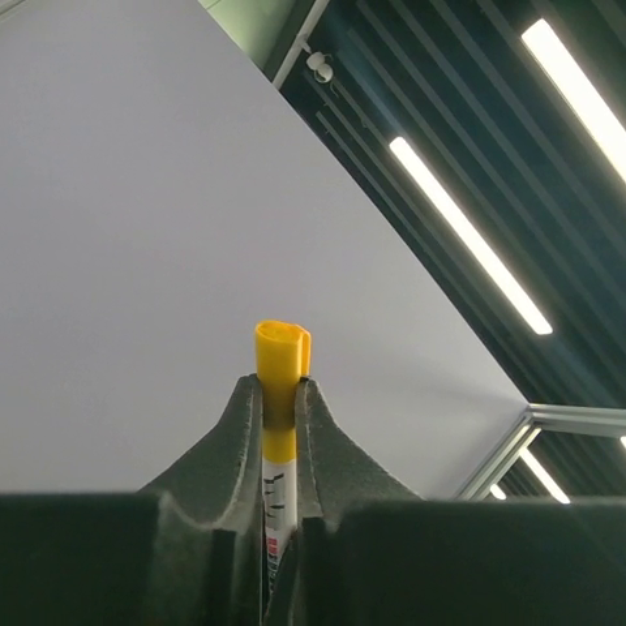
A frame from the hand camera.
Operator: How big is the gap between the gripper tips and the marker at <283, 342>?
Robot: 19 millimeters
